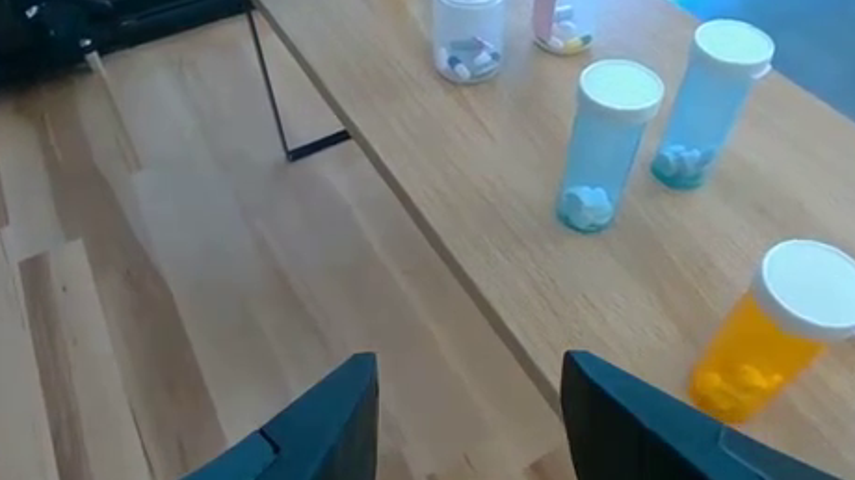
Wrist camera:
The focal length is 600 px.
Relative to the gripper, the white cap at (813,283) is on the right.
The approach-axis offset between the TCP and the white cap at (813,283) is 39mm.
